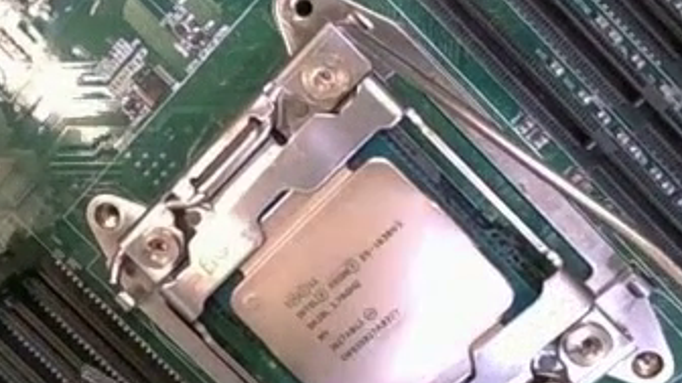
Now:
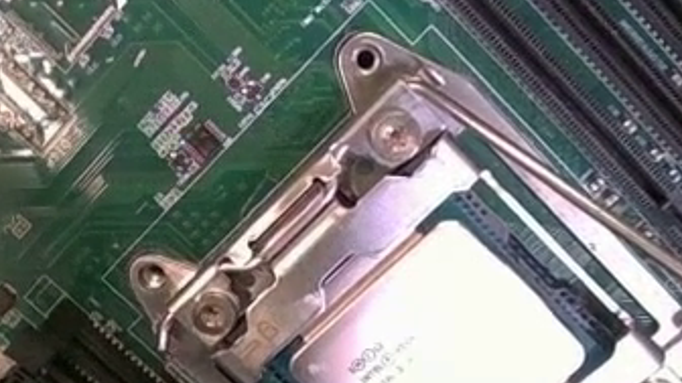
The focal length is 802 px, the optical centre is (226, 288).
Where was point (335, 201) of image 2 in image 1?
[271, 139]
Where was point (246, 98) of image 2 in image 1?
[191, 44]
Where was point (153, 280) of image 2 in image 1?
[109, 220]
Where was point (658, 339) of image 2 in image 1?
[592, 283]
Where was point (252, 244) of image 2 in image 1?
[194, 180]
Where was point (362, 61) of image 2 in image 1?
[300, 9]
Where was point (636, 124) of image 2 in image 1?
[563, 67]
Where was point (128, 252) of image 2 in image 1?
[87, 192]
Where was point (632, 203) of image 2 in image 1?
[562, 146]
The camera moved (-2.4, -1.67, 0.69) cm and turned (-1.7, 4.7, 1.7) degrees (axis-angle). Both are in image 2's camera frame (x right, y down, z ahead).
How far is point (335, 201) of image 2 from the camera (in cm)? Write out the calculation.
In image 1: (271, 139)
Lens distortion: small
Without the rotation = (271, 139) rotated by (1.7, -4.7, -1.7) degrees = (200, 114)
Disparity in x = 200 - 335 = -135 px
Pixels from centre = 200 - 226 = -26 px
Depth = (focal length * move right - pixels from centre * move ahead) / disparity = (802 * (-2.4) - (-26) * 0.69) / (-135) = (-1924.8 - (-17.94)) / (-135) = -1906.86 / (-135) = 14.1 cm
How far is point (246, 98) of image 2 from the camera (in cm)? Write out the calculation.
In image 1: (191, 44)
Lens distortion: small
Without the rotation = (191, 44) rotated by (1.7, -4.7, -1.7) degrees = (116, 18)
Disparity in x = 116 - 246 = -130 px
Pixels from centre = 116 - 226 = -110 px
Depth = (focal length * move right - pixels from centre * move ahead) / disparity = (802 * (-2.4) - (-110) * 0.69) / (-130) = (-1924.8 - (-75.9)) / (-130) = -1848.9 / (-130) = 14.2 cm
